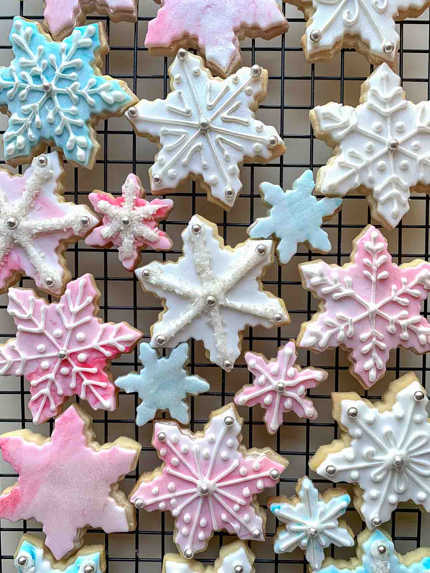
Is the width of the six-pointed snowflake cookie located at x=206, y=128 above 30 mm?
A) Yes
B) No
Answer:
A
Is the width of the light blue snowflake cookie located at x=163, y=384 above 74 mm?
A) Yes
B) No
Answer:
B
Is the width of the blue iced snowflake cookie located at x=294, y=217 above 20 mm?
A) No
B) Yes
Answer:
B
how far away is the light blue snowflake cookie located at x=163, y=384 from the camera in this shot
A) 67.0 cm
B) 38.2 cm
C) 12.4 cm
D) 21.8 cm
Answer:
B
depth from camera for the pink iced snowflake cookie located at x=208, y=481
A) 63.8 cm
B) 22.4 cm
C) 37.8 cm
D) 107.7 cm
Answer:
C
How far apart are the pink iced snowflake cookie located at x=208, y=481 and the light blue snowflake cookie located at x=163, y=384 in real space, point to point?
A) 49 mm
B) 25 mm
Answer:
A
